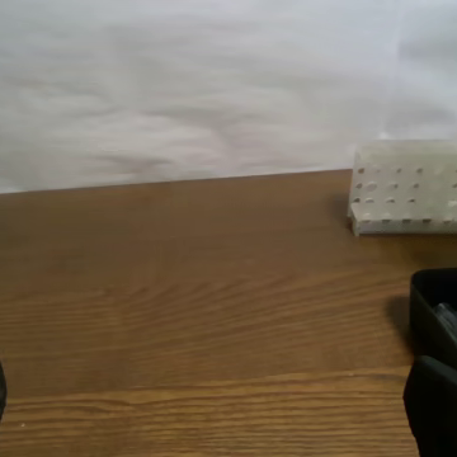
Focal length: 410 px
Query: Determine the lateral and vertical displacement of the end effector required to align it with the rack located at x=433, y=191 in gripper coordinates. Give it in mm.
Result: Right: 232 millimeters / down: 89 millimeters
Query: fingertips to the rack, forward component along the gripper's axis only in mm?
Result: Around 366 millimeters
